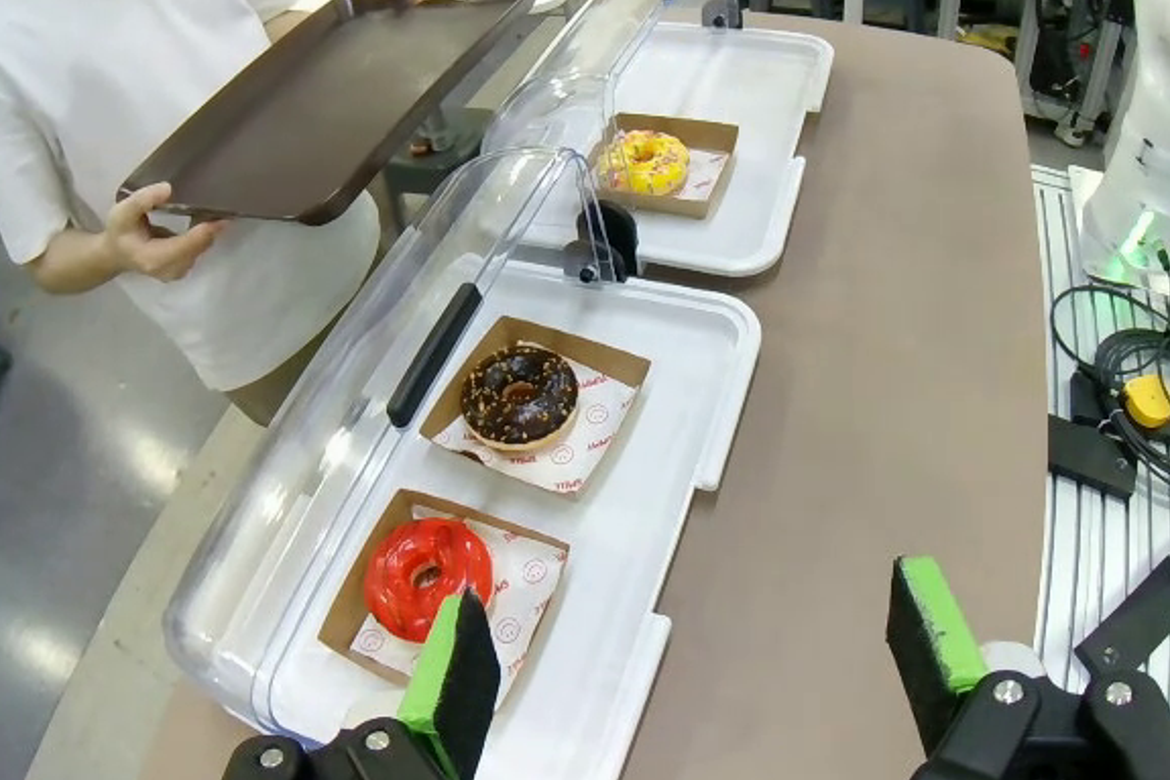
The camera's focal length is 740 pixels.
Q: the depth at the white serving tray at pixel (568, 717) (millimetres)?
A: Maybe 440 mm.
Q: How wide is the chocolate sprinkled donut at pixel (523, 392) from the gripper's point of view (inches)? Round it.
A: Just about 3 in.
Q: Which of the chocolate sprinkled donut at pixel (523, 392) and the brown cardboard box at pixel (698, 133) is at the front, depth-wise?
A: That's the chocolate sprinkled donut.
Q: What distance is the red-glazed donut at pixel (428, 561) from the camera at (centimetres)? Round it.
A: Estimated at 49 cm.
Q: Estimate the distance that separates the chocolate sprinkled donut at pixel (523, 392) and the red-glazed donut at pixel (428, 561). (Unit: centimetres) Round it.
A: The distance is about 15 cm.
